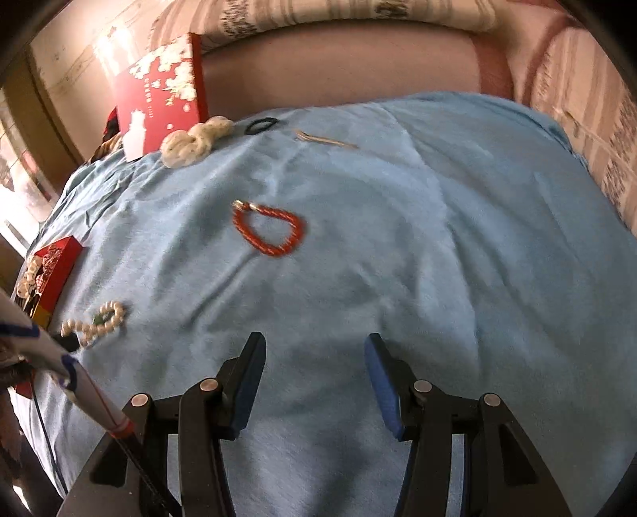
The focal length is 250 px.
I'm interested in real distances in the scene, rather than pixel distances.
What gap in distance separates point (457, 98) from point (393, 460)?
513mm

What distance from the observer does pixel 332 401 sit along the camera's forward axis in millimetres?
114

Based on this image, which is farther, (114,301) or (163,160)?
(163,160)

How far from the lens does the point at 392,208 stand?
7.12 inches

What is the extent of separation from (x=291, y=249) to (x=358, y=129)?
0.654ft

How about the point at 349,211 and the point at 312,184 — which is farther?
the point at 312,184

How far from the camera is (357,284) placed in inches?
6.00

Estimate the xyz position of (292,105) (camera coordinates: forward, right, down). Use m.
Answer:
(0.396, -0.044, -0.331)

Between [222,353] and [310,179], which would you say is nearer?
[222,353]

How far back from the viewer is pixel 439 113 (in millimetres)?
274

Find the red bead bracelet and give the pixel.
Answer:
(268, 230)

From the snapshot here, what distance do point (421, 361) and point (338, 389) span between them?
47 millimetres

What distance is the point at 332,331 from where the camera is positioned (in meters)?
0.137

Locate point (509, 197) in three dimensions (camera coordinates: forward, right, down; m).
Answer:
(0.159, 0.175, -0.069)

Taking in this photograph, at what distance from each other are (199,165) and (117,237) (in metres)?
0.147

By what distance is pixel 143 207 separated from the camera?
25.0cm

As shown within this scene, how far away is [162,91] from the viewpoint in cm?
30.0

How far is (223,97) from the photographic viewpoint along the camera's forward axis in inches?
15.07
